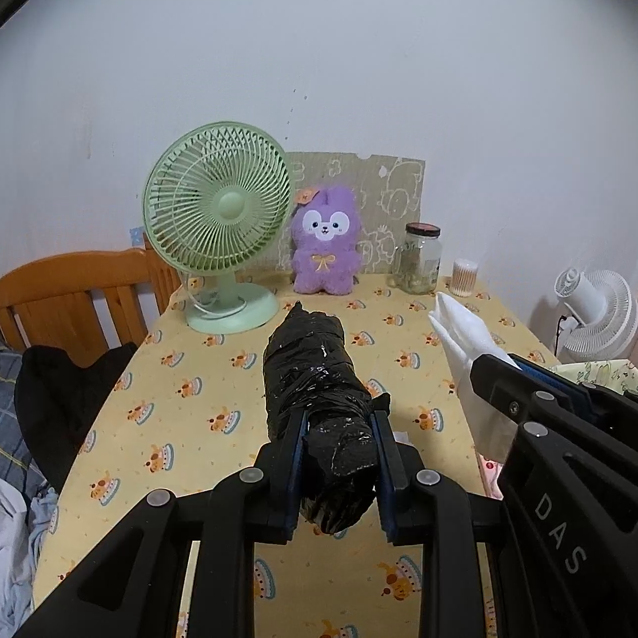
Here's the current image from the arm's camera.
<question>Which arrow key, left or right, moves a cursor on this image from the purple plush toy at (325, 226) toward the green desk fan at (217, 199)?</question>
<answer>Left</answer>
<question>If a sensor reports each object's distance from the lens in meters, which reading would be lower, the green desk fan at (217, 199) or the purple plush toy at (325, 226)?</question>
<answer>The green desk fan</answer>
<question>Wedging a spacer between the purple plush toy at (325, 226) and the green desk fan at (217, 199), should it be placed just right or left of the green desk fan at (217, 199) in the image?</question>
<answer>Right</answer>
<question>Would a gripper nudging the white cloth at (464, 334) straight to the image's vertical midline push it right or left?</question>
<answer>Left</answer>
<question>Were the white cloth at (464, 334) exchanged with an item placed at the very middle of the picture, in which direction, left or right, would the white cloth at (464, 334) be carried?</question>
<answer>Left</answer>
